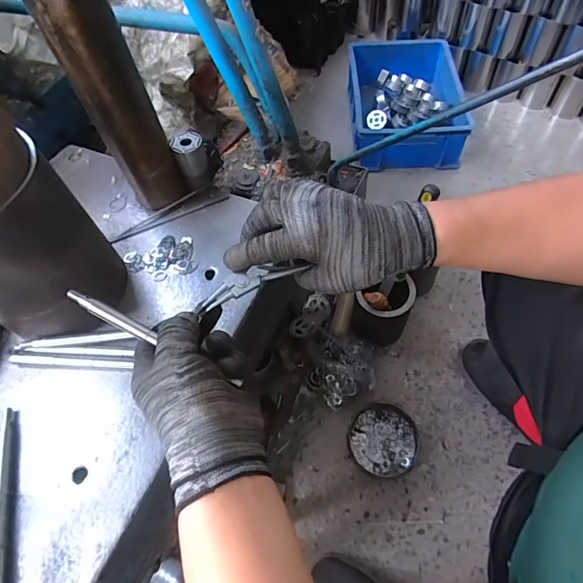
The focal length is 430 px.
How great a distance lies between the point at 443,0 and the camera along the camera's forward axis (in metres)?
1.171

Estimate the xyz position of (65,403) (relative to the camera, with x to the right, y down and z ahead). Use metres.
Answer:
(-0.220, 0.107, 0.446)

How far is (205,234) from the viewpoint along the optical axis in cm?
53.0

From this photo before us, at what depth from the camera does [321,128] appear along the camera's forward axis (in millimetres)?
1316

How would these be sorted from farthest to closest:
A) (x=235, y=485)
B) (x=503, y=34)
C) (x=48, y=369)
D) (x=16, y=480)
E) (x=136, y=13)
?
(x=503, y=34) → (x=136, y=13) → (x=48, y=369) → (x=16, y=480) → (x=235, y=485)

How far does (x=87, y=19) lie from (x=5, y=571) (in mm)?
460

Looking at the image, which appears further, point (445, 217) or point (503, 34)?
point (503, 34)

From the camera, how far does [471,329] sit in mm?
906

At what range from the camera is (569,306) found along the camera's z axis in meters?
0.434

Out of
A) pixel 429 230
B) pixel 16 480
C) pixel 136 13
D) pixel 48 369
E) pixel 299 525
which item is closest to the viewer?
pixel 429 230

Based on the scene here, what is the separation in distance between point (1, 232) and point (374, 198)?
0.973m

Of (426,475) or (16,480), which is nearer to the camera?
(16,480)

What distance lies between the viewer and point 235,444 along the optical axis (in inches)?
12.04

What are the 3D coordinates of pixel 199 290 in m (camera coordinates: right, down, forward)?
(-0.103, -0.003, 0.495)

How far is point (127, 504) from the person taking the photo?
0.396 meters

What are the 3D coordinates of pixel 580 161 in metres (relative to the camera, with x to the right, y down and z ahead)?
(0.826, -0.372, 1.144)

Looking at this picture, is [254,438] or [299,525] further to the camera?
[299,525]

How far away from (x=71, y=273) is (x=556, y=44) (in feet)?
4.319

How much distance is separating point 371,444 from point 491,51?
1140mm

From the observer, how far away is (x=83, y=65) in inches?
15.10

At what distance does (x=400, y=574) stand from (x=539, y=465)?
0.414 metres

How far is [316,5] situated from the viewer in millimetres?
1366

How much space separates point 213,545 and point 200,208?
38.4 centimetres
